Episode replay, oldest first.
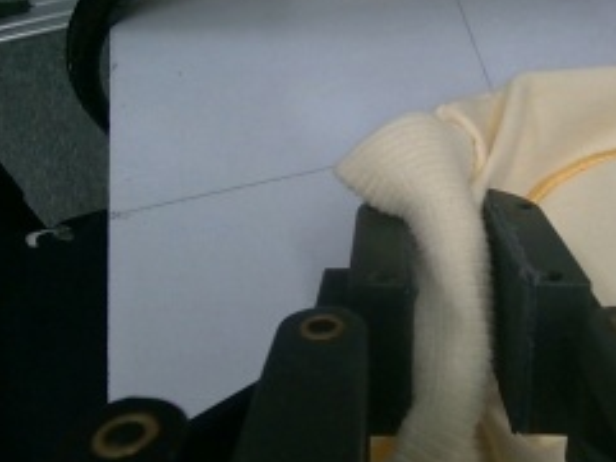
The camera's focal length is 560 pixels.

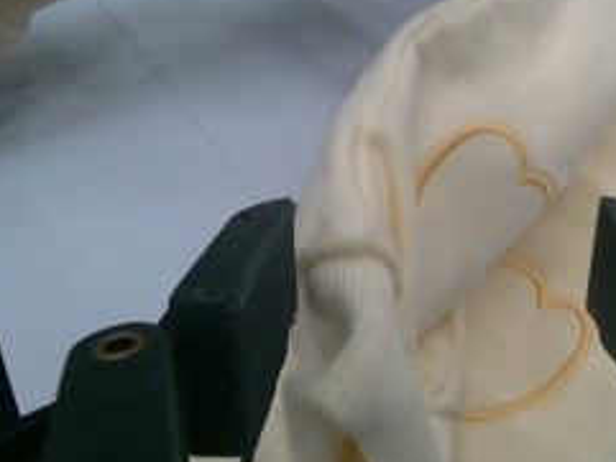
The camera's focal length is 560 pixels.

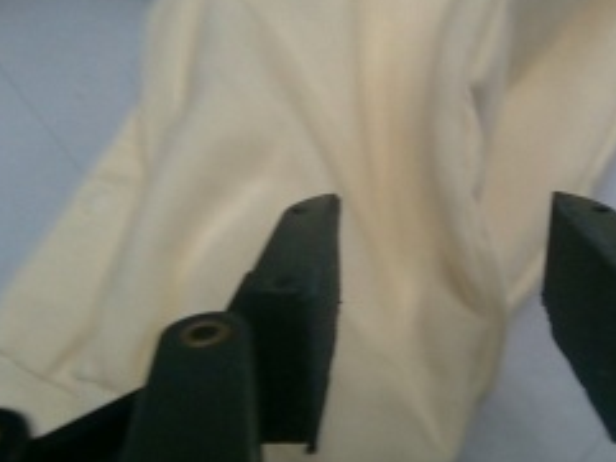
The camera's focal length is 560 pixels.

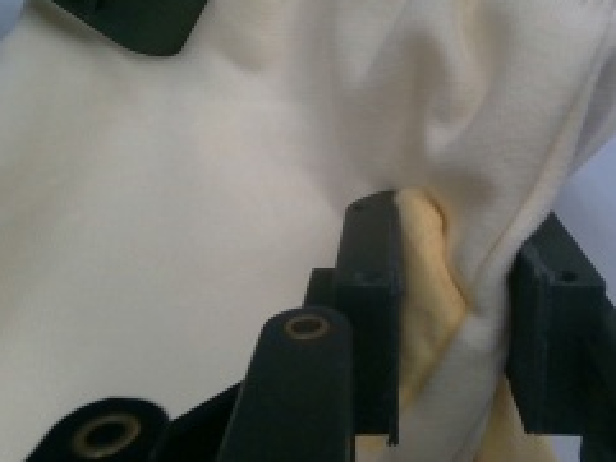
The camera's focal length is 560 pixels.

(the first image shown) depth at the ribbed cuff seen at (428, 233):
9.0 centimeters
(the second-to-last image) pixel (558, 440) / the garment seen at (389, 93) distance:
11.0 centimeters
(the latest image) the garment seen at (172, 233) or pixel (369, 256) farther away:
the garment seen at (172, 233)
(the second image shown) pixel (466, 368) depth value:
16.9 centimeters
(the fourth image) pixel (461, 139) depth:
8.2 centimeters
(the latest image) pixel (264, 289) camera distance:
14.9 centimeters
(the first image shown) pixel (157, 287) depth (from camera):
14.4 centimeters
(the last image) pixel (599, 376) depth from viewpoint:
6.7 centimeters
